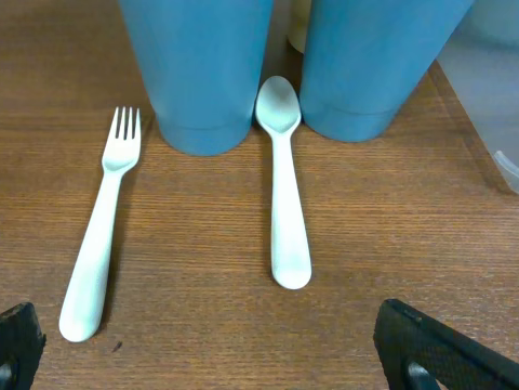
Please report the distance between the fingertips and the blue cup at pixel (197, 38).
13.2 cm.

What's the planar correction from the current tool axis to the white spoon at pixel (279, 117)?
Right by 4.9 cm, up by 1.1 cm.

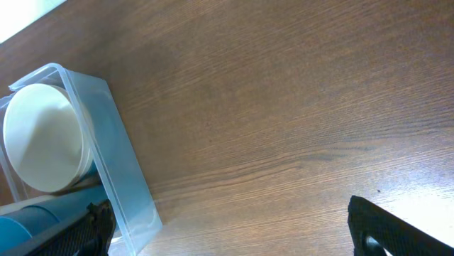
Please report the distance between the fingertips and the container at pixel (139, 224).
31.4 cm.

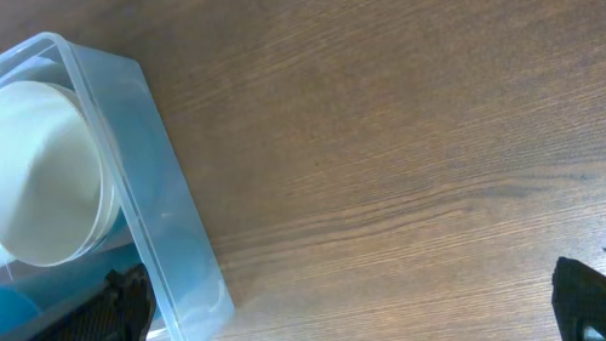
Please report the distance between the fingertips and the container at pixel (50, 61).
37.7 cm.

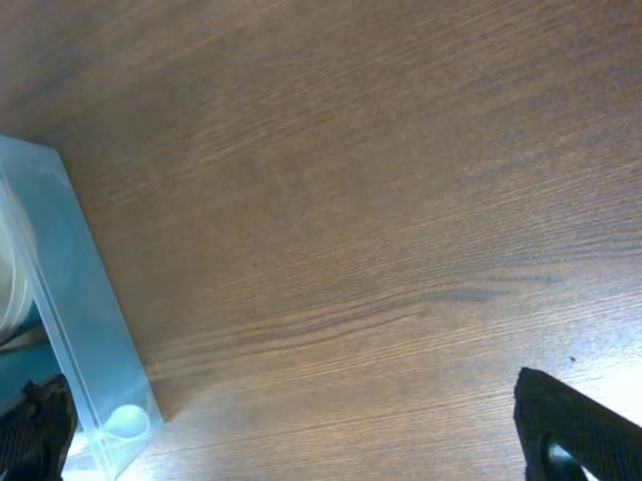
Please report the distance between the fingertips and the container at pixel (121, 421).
31.4 cm.

